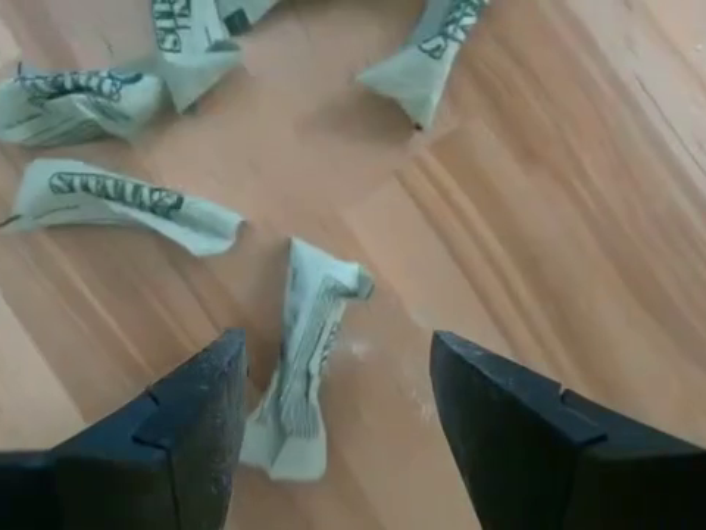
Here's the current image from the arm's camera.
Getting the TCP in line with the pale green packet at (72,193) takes 2.7 in to the left and 1.2 in up.
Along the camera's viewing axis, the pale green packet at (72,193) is 4.8 in out.
